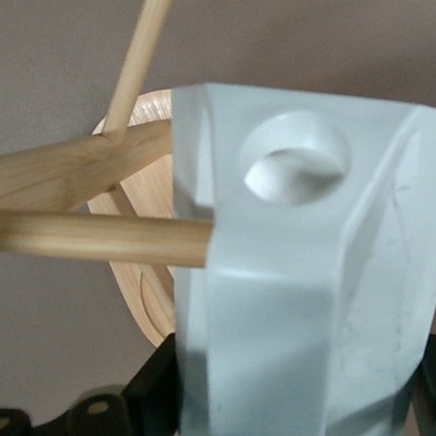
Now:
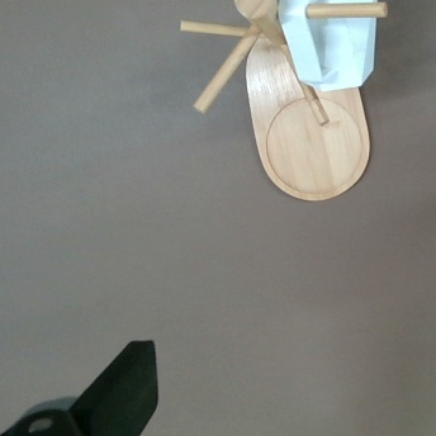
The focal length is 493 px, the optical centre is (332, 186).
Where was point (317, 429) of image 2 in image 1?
out of view
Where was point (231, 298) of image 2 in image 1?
out of view
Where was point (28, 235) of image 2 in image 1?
out of view
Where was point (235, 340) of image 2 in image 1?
out of view
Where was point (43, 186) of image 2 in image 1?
out of view
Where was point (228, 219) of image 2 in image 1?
hidden
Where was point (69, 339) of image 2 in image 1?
out of view
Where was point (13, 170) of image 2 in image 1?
out of view
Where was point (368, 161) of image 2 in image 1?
hidden
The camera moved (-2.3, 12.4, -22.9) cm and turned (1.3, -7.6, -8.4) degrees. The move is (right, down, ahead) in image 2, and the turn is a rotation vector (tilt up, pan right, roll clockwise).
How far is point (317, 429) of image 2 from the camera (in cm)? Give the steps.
In image 1: out of view, so can't triangulate
Estimated depth ~ 68.5 cm
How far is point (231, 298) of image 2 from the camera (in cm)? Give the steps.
In image 1: out of view, so can't triangulate
Estimated depth ~ 65.5 cm
